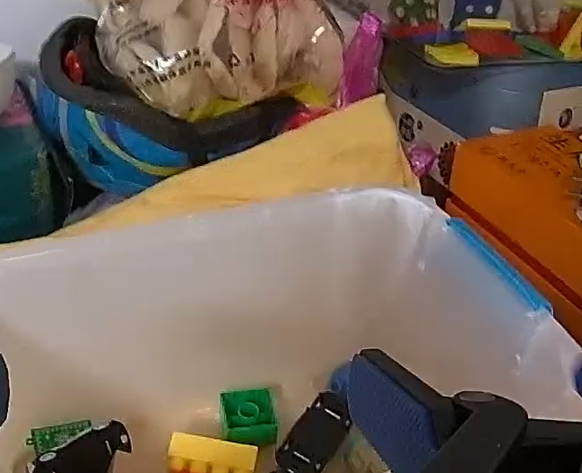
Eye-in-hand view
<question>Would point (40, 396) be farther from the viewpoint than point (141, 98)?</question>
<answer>nope</answer>
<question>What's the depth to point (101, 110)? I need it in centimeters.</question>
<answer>52.5 centimeters</answer>
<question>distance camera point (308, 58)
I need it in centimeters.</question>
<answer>58.9 centimeters</answer>
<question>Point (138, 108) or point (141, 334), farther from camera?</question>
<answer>point (138, 108)</answer>
